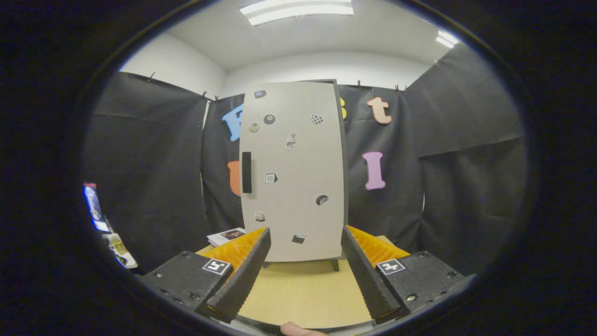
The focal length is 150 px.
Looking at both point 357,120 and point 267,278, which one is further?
point 357,120

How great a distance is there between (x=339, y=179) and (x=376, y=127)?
78.1cm

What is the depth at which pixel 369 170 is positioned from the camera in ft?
3.332

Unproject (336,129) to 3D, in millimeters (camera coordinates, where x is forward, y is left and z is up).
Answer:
(519, -123, 168)

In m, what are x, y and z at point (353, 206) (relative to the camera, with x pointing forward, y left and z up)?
(1.021, -0.369, -0.305)

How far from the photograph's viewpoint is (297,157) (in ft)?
1.628

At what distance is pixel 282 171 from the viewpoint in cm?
48.8

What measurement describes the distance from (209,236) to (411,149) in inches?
59.71

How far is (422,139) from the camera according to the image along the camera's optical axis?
816 mm

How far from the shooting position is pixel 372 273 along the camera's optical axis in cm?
6.5

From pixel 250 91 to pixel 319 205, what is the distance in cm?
55.5

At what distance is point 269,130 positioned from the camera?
1.605 ft

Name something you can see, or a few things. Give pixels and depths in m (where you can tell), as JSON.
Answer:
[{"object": "wooden table", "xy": [303, 289]}, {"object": "dark vertical handle", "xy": [246, 172]}, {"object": "tall pale shoe cabinet", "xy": [298, 187], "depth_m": 0.491}]

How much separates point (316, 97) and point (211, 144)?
949 mm

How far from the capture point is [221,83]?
4.846 ft

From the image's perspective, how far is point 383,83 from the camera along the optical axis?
1.093 metres

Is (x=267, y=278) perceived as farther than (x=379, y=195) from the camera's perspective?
No
